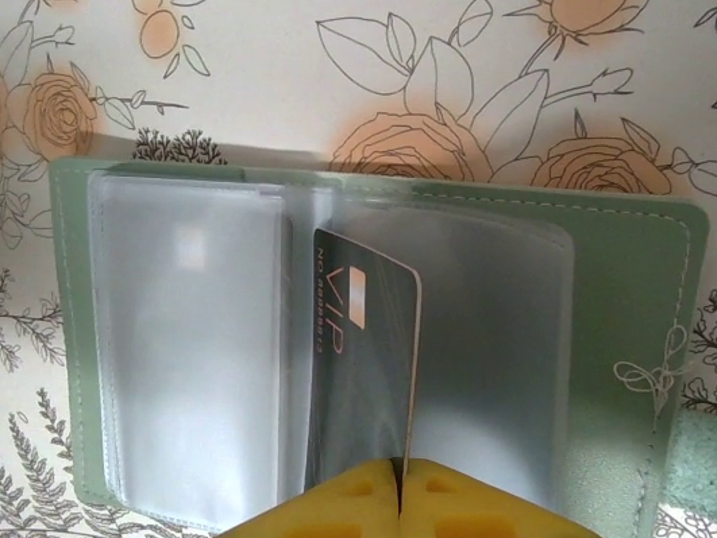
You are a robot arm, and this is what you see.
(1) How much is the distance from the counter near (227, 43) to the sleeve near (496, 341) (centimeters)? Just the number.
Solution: 9.6
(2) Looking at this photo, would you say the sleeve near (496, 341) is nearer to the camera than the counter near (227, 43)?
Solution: Yep.
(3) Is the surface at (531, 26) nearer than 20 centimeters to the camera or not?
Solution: Yep.
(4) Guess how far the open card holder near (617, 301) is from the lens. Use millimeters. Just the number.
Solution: 101
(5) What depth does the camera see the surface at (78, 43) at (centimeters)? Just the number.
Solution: 15.1
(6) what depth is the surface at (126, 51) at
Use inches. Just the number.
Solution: 5.7
